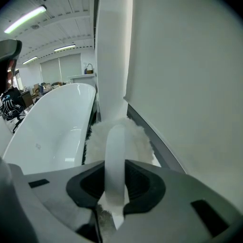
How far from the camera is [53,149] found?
56.7 cm

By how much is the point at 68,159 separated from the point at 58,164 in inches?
4.99

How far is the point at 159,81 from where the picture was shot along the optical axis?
7.10 inches

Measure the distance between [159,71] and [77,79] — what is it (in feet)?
4.358

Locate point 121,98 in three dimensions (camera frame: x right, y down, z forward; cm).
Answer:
(0.2, -14.8, 44.1)

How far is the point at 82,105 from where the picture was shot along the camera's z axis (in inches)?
29.41

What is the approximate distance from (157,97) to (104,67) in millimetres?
309

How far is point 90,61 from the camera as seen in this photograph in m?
3.733

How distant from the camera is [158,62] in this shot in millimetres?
164

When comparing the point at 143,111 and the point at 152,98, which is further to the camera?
the point at 143,111

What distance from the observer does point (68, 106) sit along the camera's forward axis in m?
0.749

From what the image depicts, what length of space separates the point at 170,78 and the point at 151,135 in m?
0.303

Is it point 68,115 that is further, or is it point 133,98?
point 68,115

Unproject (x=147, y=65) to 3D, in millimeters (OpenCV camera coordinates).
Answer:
(89, -193, 208)

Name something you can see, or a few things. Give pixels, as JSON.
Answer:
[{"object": "white handle", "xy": [114, 156]}]

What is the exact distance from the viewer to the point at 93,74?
1047 millimetres

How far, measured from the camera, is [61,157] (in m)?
0.558

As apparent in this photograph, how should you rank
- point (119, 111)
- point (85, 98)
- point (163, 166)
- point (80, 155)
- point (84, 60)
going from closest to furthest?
point (80, 155), point (163, 166), point (119, 111), point (85, 98), point (84, 60)
